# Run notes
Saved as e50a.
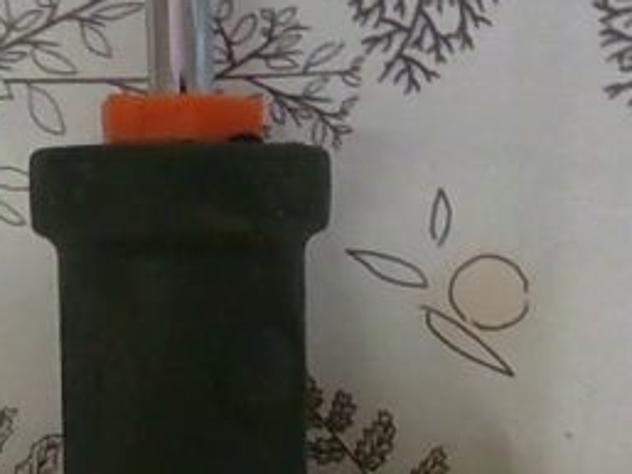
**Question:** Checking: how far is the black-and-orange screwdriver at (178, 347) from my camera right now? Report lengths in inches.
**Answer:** Approx. 3.0 inches

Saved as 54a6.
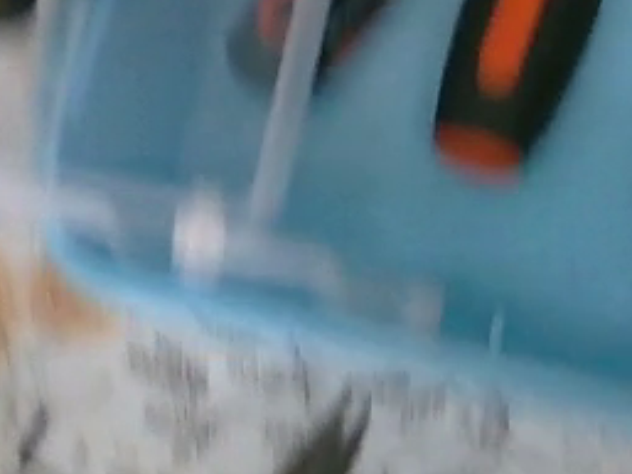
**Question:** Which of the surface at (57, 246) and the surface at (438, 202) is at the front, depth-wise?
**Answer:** The surface at (57, 246)

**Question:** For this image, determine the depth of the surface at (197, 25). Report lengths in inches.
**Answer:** Approx. 10.5 inches

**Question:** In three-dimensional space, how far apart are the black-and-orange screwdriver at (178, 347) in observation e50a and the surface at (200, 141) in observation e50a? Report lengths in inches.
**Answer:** Approx. 0.7 inches

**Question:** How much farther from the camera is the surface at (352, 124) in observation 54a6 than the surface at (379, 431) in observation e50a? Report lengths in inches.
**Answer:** 6.4 inches

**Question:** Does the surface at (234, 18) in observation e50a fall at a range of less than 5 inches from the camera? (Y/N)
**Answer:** Y

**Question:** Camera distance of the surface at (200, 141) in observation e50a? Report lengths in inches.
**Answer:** Approx. 3.1 inches

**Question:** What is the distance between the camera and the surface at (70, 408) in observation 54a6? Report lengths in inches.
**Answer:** Approx. 10.6 inches

